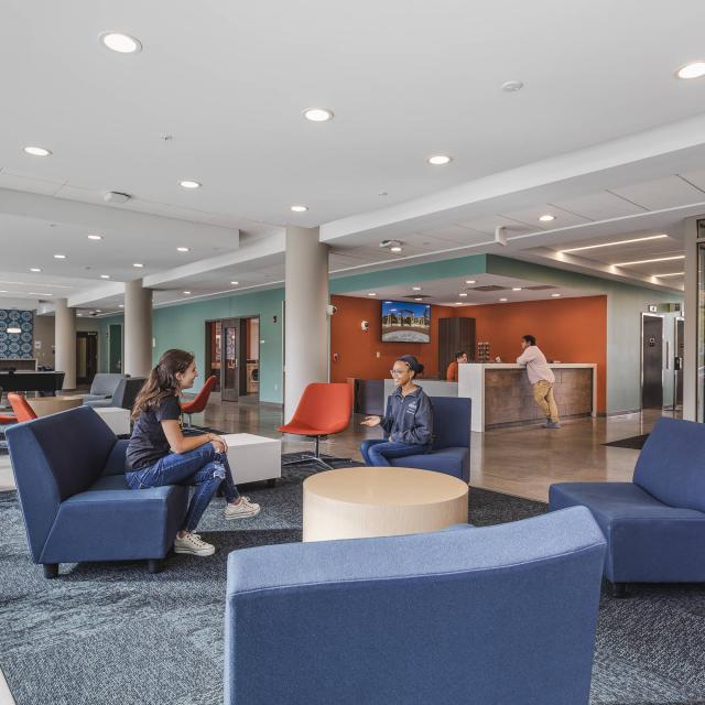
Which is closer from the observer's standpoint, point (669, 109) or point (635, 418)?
point (669, 109)

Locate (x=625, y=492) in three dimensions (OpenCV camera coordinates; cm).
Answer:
(163, 84, 339)

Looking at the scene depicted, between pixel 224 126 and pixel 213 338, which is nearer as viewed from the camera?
pixel 224 126

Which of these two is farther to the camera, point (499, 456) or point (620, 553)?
point (499, 456)

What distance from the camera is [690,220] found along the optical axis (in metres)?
7.11

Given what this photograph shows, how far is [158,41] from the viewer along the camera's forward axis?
3.42m

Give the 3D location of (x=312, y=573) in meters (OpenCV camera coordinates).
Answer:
(-0.07, 0.36, 0.93)

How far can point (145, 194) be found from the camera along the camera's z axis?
6668 millimetres

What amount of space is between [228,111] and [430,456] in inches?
121

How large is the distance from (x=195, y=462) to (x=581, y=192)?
15.0 feet

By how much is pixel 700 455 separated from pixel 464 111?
2900 mm

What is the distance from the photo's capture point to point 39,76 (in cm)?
383

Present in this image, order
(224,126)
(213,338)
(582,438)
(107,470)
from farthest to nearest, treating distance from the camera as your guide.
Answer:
1. (213,338)
2. (582,438)
3. (224,126)
4. (107,470)

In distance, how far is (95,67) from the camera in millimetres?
3715

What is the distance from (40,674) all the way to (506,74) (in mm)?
4113

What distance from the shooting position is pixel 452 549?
1009mm

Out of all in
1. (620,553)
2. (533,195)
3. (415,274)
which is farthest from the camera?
(415,274)

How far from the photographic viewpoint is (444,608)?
0.96 metres

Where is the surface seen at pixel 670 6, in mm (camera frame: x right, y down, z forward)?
(1714, -1868, 3059)

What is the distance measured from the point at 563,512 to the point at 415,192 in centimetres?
571

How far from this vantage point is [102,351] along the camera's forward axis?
2262cm

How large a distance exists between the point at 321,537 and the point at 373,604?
81.9 inches

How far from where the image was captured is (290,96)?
4.09 m
